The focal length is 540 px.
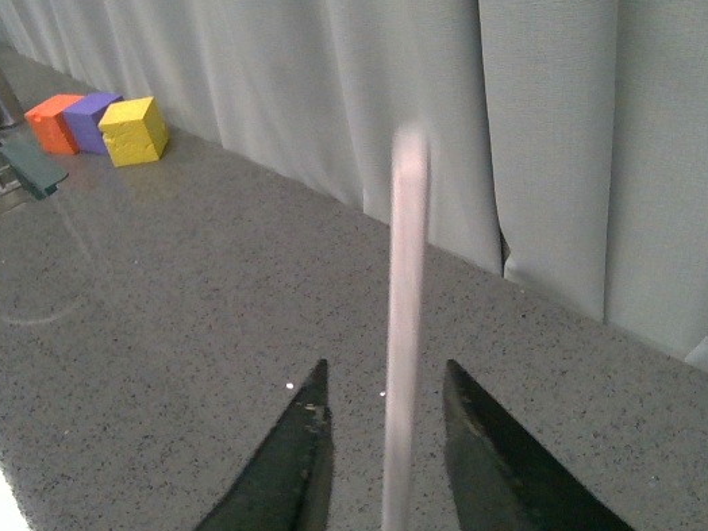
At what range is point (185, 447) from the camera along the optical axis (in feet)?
1.152

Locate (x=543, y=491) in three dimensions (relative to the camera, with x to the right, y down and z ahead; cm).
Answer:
(2.4, 2.9, 7.0)

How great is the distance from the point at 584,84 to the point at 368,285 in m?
0.226

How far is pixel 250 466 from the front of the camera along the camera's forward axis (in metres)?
0.071

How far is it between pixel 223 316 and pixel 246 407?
0.097 metres

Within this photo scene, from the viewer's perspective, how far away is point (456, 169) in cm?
40.5

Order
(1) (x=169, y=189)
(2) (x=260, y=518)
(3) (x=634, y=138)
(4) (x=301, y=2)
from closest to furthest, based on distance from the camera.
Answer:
(2) (x=260, y=518) → (3) (x=634, y=138) → (4) (x=301, y=2) → (1) (x=169, y=189)

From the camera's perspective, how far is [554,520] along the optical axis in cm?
6.5

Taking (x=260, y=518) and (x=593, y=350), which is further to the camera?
(x=593, y=350)

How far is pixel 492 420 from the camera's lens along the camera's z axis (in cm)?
8.3

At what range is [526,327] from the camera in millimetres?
398

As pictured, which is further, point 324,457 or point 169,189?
point 169,189

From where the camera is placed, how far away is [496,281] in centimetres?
43.8

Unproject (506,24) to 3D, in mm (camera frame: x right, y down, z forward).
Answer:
(81, -128, 285)

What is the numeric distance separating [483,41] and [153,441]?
326mm

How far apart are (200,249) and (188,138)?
10.30 inches

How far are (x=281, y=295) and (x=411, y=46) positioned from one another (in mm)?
220

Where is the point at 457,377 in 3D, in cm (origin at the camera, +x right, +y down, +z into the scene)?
(1.8, 1.9, 9.5)

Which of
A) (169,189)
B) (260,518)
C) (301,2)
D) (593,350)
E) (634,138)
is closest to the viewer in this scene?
(260,518)

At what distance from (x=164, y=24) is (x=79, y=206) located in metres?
0.235

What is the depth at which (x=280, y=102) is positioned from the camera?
517mm

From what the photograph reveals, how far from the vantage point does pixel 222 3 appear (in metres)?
0.483

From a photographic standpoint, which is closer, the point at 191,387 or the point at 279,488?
the point at 279,488
